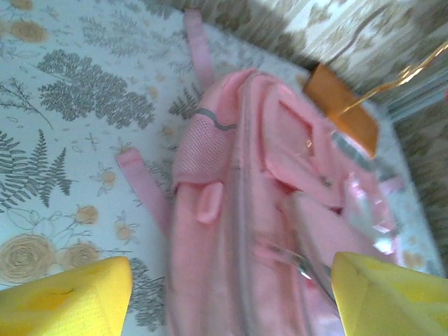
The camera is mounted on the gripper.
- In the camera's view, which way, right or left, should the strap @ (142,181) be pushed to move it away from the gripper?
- left
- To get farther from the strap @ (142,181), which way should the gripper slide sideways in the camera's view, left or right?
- right
